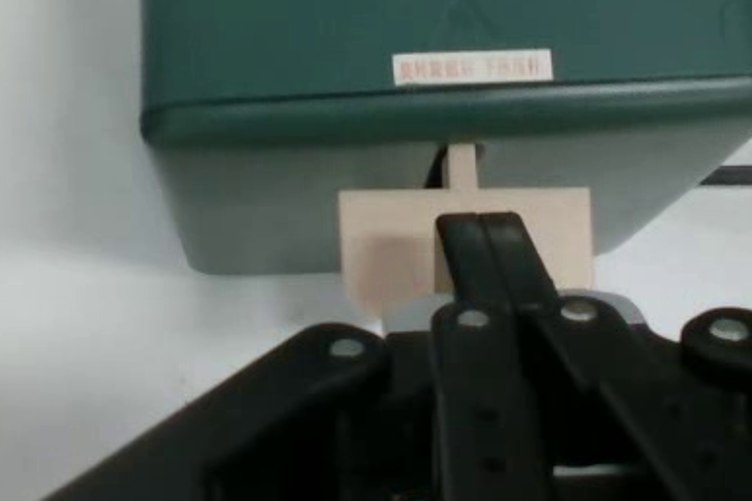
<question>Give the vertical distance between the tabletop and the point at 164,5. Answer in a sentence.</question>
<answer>It's 15.7 cm up.</answer>
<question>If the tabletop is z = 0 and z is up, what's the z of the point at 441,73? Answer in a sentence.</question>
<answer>It's 15.8 cm up.</answer>
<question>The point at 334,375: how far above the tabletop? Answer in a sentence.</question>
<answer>It's 22.7 cm up.</answer>
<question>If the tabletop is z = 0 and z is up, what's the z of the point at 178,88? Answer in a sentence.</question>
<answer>Its height is 15.7 cm.</answer>
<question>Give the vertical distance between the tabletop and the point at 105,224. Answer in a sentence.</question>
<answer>Its height is 0.0 cm.</answer>
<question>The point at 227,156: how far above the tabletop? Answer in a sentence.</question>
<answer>Its height is 14.6 cm.</answer>
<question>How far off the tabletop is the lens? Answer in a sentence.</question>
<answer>The camera is at 36.6 cm.</answer>
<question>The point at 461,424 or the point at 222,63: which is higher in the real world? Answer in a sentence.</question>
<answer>It's the point at 461,424.</answer>
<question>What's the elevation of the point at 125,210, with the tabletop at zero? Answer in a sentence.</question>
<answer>It's 0.0 cm up.</answer>
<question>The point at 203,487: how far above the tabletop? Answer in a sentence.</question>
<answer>It's 24.6 cm up.</answer>
